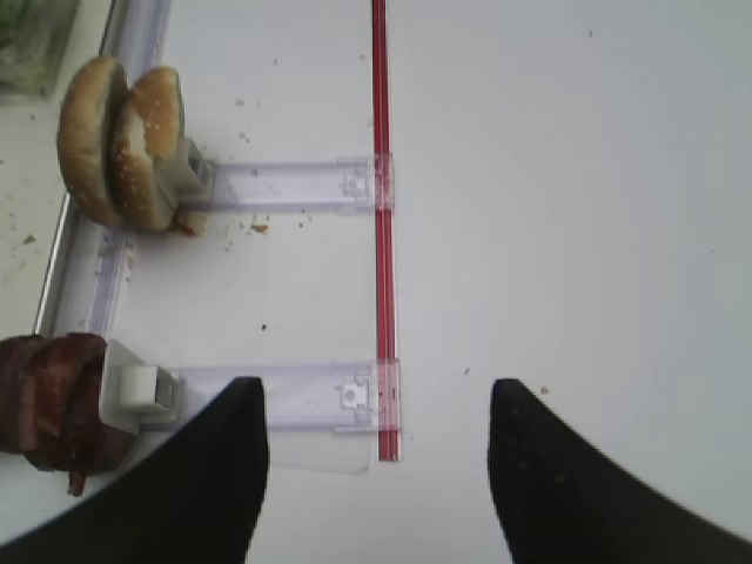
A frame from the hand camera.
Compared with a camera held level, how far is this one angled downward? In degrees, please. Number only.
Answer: 67
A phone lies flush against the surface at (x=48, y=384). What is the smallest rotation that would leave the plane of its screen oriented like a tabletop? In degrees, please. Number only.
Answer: 9
